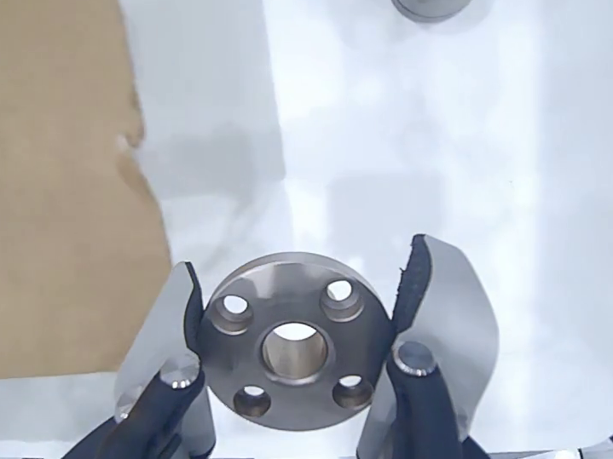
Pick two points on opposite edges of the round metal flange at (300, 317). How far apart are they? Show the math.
Actual size ≈ 5.0 cm
Edge pixels: (263, 425), (322, 256)
Size in the image = √((322 - 263)² + (425 - 256)²) = 179 px
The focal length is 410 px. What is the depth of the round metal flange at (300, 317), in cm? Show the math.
Depth = focal length × actual size / size in the image = 410 × 5.0 / 179 = 11.5 cm
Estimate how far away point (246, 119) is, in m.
0.264
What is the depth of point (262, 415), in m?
0.114
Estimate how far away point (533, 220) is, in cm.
24.8
